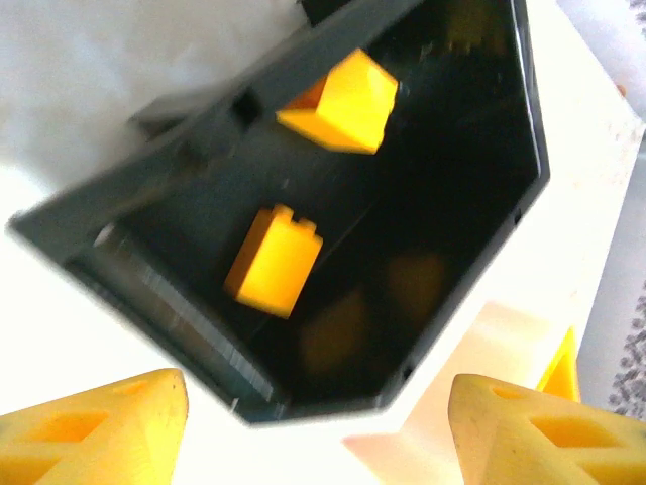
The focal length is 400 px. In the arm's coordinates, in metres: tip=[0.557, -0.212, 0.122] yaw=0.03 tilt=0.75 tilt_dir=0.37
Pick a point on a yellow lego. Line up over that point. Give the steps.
Yellow lego: pixel (273, 267)
Spot straight below the gripper: (208, 316)
Error right in the image ≈ 0.041 m
Error up in the image ≈ 0.006 m
Image right, in the arm's axes = (cos(yaw), sin(yaw)) = (cos(0.03), sin(0.03)) = (1.000, 0.030)
Image up, in the arm's axes = (-sin(yaw), cos(yaw)) = (-0.030, 1.000)
Move = error right × image right + error up × image up = 0.041 × (1.000, 0.030) + 0.006 × (-0.030, 1.000) = (0.041, 0.007) m
New position = tip + move = (0.557, -0.212) + (0.041, 0.007) = (0.598, -0.205) m
Distance to move = √(0.041² + 0.007²) = 0.042 m
Already lined up (within 0.02 m)? 0.042 ≥ 0.02, so no
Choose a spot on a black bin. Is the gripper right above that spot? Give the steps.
Black bin: pixel (414, 217)
Spot straight below the gripper: (208, 316)
Error right in the image ≈ 0.117 m
Error up in the image ≈ 0.023 m
Image right, in the arm's axes = (cos(yaw), sin(yaw)) = (cos(0.03), sin(0.03)) = (1.000, 0.030)
Image up, in the arm's axes = (-sin(yaw), cos(yaw)) = (-0.030, 1.000)
Move = error right × image right + error up × image up = 0.117 × (1.000, 0.030) + 0.023 × (-0.030, 1.000) = (0.116, 0.027) m
New position = tip + move = (0.557, -0.212) + (0.116, 0.027) = (0.673, -0.185) m
Distance to move = √(0.116² + 0.027²) = 0.119 m
Lined up (within 0.02 m)? 0.119 ≥ 0.02, so no
